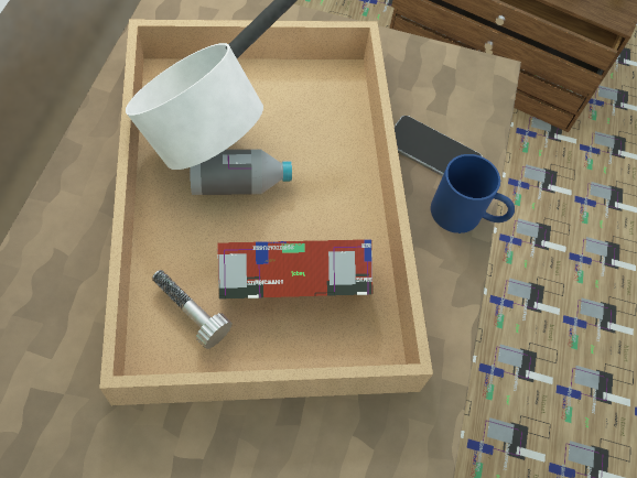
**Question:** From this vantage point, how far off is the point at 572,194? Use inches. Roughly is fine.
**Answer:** 86

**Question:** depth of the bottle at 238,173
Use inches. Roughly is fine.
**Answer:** 38

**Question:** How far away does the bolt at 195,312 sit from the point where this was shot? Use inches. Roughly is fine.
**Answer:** 35

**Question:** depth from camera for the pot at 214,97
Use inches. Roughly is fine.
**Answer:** 35

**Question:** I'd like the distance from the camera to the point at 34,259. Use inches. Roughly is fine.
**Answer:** 37

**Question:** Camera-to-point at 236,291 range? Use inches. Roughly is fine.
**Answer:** 34

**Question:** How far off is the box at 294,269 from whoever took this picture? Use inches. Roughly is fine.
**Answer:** 35

